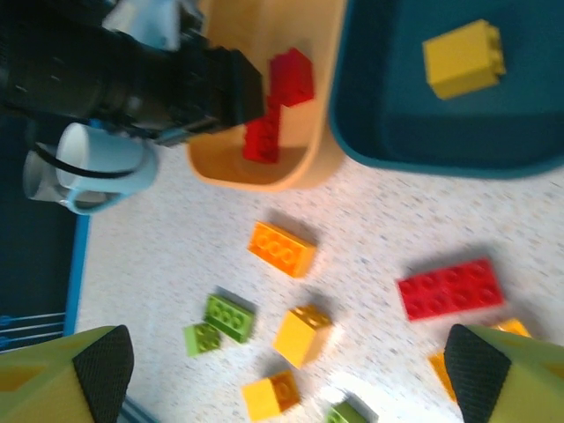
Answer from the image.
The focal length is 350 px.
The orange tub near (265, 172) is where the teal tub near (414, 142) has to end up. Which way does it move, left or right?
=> Left
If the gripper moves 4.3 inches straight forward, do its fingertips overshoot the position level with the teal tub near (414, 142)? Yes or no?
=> No
